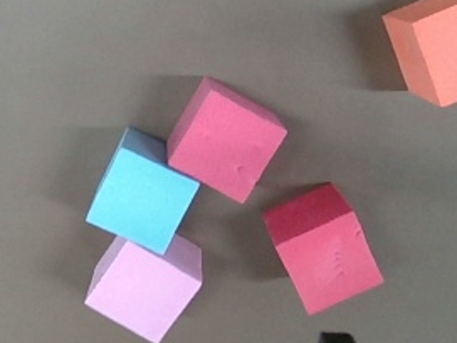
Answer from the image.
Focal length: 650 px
1. Which way should I slide the picture under the crop box to centre the red block seen at (316, 232), right or left?
left
2. Suppose the deep pink block seen at (225, 137) is to be moved into the red block seen at (316, 232)'s column of the photo. Is the needed shift toward the right?
yes
3. Someone sharing the camera's viewpoint is told to glance toward the orange block seen at (454, 41). With 12 o'clock straight ahead, should they glance nearer 3 o'clock or 9 o'clock?
3 o'clock
4. Does nudging the light blue block seen at (145, 199) on its left side, as the camera sees it, move it closer or farther, relative to the deep pink block seen at (225, 137)?
closer
